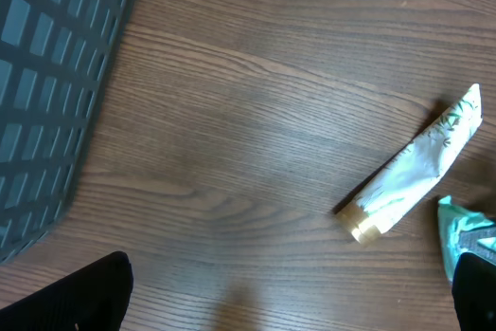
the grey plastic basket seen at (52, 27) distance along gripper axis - 16 centimetres
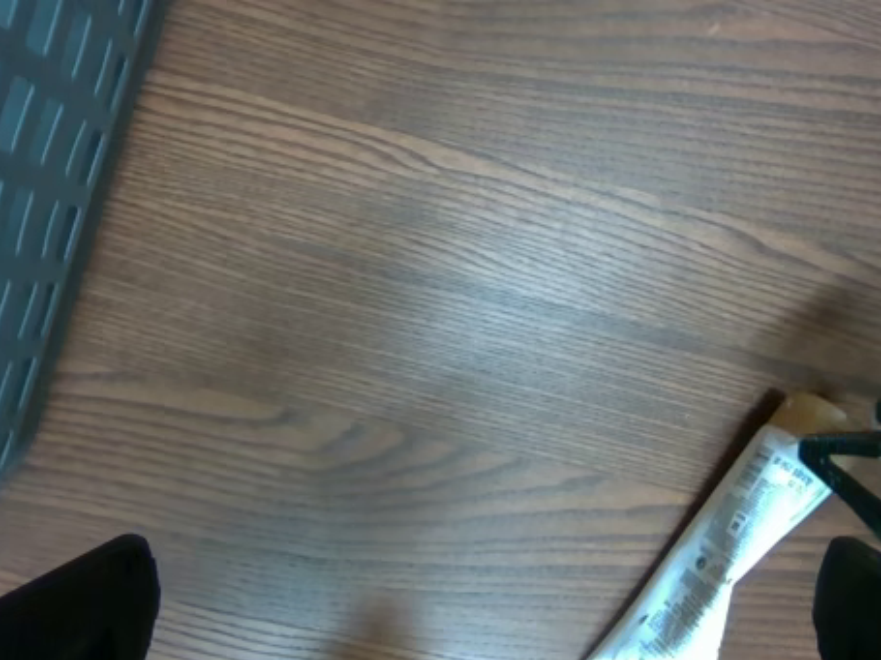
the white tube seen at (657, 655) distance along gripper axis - 17 centimetres
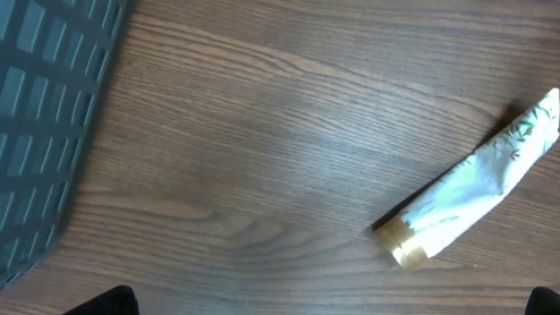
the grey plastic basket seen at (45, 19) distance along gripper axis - 15 centimetres
